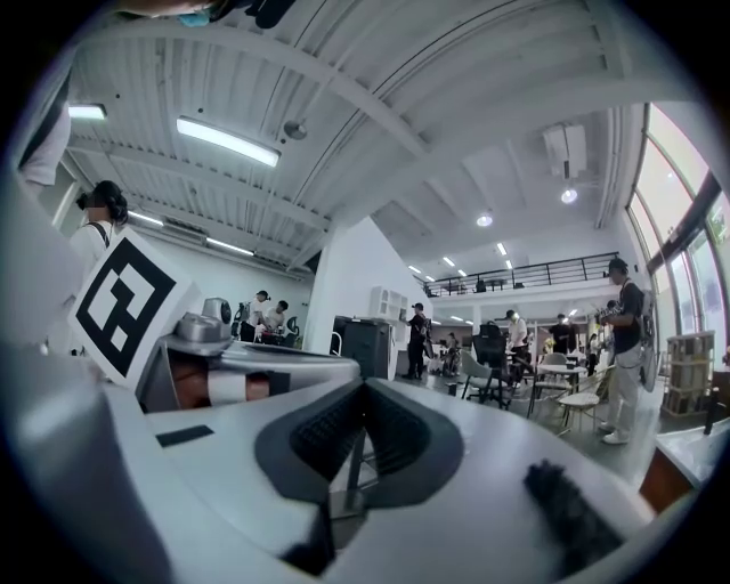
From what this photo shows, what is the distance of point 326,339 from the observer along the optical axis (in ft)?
6.62

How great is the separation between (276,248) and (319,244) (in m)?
1.33

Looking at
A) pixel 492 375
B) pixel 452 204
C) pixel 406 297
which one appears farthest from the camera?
pixel 452 204

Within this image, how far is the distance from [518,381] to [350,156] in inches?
172.48

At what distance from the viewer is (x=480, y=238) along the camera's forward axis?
591.8 cm

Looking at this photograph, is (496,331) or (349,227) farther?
(349,227)

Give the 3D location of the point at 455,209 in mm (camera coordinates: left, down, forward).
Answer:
(-3465, -3404, 6052)

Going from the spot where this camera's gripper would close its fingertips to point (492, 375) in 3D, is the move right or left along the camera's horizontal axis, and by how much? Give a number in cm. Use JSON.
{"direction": "right", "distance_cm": 126.3}

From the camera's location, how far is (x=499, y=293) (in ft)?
16.71

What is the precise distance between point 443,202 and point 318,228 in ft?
18.06

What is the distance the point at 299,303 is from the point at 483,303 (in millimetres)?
6158

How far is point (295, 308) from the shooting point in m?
4.78

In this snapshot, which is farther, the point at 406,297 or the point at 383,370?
the point at 406,297

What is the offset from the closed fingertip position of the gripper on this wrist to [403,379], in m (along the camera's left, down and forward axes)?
(-0.675, 1.619, 3.032)

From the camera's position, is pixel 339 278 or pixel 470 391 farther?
pixel 470 391

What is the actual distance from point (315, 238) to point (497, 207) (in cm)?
666.8

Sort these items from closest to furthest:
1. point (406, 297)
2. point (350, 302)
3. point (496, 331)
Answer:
point (496, 331)
point (350, 302)
point (406, 297)

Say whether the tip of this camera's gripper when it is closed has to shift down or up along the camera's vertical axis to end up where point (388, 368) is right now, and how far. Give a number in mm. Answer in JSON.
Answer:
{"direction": "down", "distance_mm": 910}

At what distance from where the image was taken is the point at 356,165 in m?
1.62

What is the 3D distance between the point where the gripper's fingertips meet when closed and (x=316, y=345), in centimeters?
198.9

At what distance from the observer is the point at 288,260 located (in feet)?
14.39

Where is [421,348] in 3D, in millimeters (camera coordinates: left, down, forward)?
(-1075, 1118, 3363)

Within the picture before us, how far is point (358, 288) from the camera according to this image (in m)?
3.44

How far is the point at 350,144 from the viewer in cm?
136.1

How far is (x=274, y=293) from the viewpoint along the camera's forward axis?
14.659 feet

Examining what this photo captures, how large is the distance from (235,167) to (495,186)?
6.94 meters

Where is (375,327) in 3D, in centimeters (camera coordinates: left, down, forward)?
(-8.0, 40.3, 202.0)
